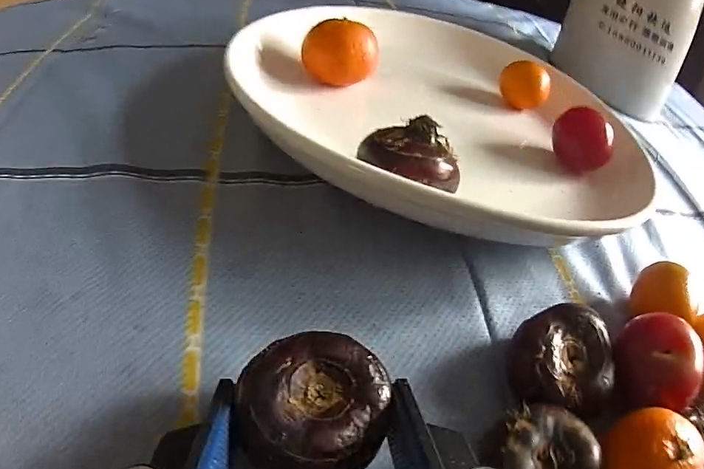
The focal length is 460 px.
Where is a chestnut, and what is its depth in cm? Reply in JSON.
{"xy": [414, 149], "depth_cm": 17.4}
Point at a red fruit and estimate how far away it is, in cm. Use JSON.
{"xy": [657, 349], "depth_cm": 12.3}
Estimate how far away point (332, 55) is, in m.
0.234
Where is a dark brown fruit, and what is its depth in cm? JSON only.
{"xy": [312, 399], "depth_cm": 10.9}
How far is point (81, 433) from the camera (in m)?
0.119
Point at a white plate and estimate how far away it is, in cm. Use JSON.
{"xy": [439, 69], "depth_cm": 30.2}
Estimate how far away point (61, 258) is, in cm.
15.9
